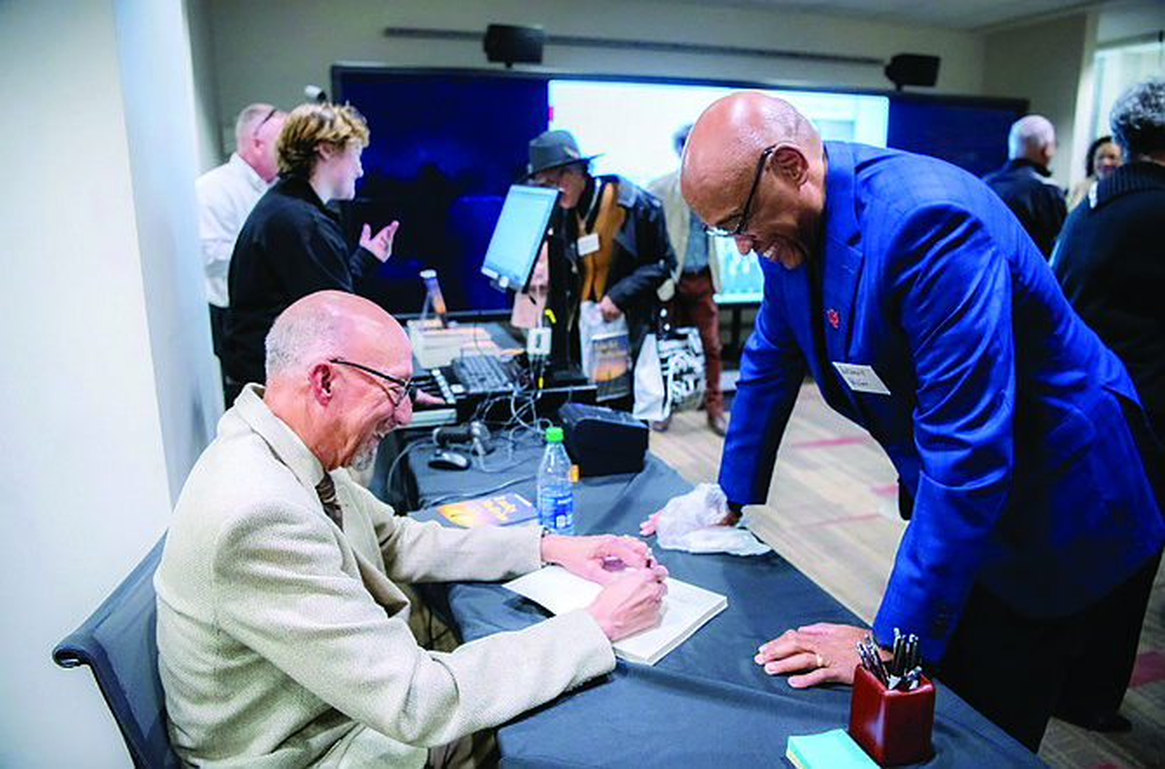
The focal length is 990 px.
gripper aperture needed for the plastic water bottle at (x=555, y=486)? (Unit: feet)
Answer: about 0.2 ft
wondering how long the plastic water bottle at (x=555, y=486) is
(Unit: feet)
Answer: about 0.6 ft
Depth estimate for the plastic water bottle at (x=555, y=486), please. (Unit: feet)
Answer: about 6.1 ft
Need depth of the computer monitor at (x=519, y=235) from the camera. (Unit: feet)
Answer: about 8.9 ft
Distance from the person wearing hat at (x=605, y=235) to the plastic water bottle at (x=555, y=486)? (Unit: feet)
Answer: about 6.1 ft
